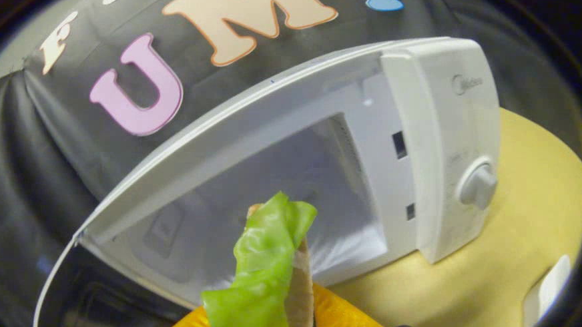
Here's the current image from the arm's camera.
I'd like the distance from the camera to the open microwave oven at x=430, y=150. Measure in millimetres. 114 millimetres
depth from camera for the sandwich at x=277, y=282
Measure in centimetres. 7.2 centimetres
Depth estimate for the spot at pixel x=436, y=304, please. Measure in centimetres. 13.9 centimetres
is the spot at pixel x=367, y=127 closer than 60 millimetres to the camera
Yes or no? no
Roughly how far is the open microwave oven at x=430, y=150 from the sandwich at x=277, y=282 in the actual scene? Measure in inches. 4.8 inches
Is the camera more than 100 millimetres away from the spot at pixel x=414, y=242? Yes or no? yes
